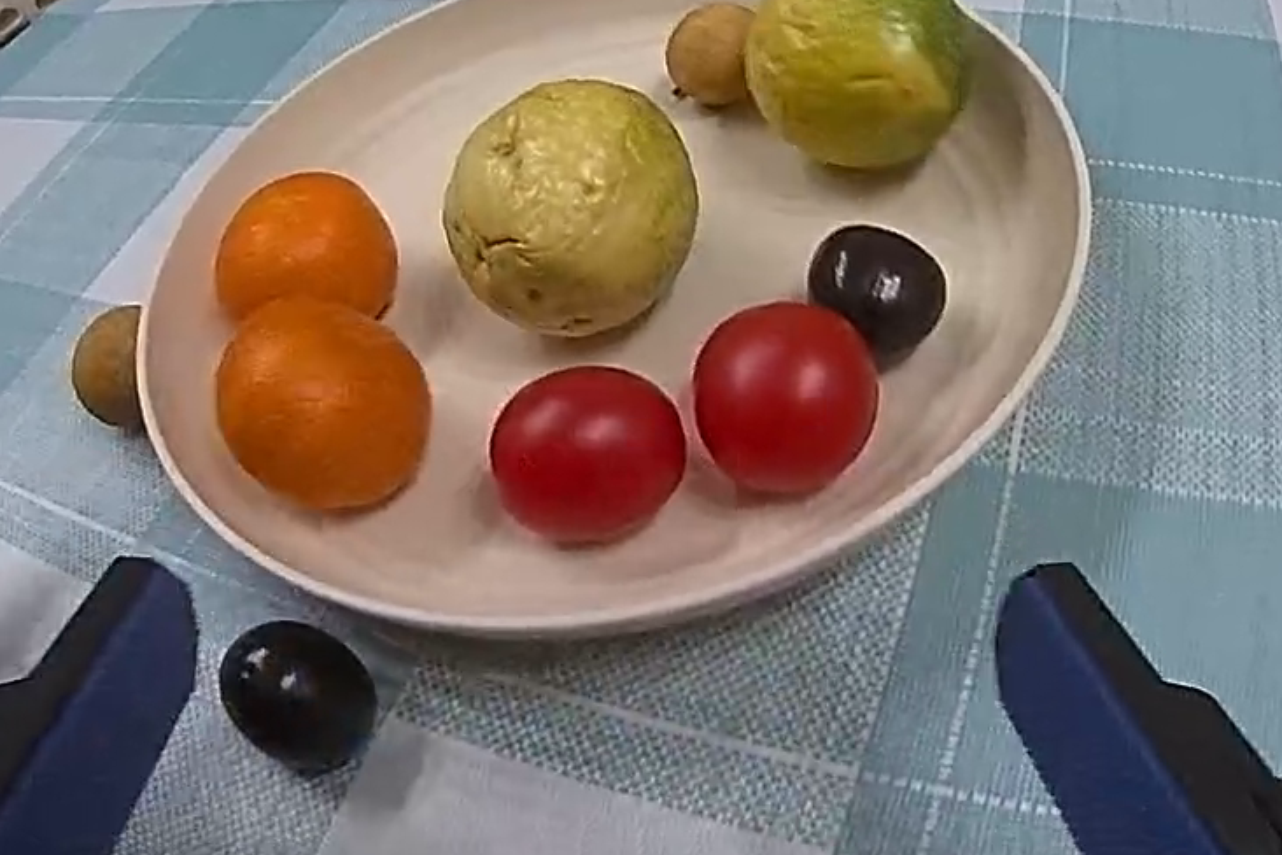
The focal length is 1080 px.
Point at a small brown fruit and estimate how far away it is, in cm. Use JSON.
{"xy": [104, 365], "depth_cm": 23.2}
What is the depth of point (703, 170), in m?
0.27
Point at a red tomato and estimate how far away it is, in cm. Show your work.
Pixel: (785, 381)
Opposite edges: (786, 302), (786, 494)
Span in the image = 494 - 302 = 192 px
Actual span ≈ 3.3 cm
Depth = focal length × actual span / span in the image = 1080 × 3.3 / 192 = 18.6 cm
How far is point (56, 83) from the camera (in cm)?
41.6
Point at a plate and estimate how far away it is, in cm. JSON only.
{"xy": [999, 198], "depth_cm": 22.8}
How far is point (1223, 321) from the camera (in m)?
0.20
